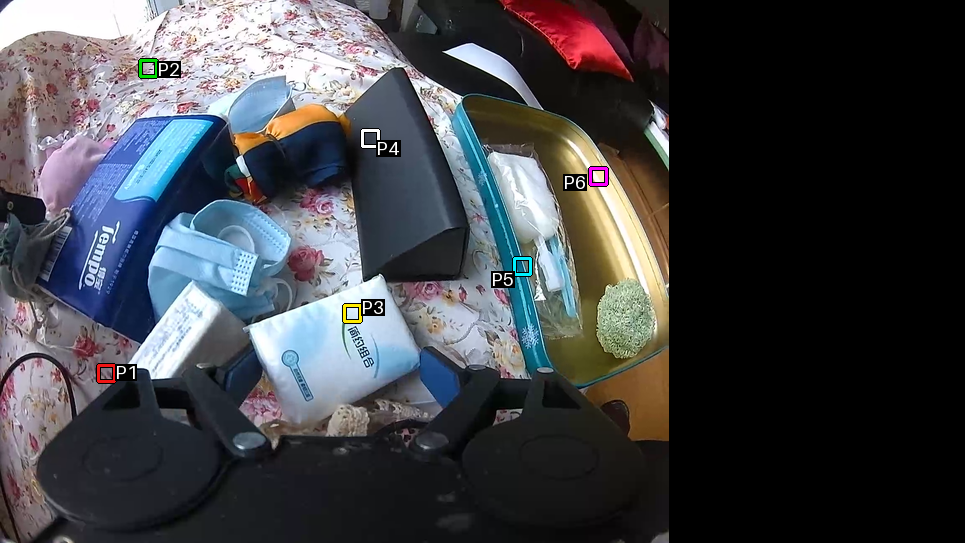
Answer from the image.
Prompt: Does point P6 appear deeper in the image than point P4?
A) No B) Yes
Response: B

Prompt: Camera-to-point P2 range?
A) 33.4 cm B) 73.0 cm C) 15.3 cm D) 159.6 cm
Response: A

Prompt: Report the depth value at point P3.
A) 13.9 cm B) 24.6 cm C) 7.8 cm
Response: A

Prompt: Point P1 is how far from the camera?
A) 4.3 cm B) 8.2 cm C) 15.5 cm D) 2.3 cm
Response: C

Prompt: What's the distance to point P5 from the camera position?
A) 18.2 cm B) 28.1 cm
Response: A

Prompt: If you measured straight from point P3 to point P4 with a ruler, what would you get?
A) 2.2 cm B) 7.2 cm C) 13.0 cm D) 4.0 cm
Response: C

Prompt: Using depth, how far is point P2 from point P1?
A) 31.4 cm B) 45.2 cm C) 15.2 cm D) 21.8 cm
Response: B

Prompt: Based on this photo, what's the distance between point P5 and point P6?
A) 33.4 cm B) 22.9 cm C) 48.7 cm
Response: B

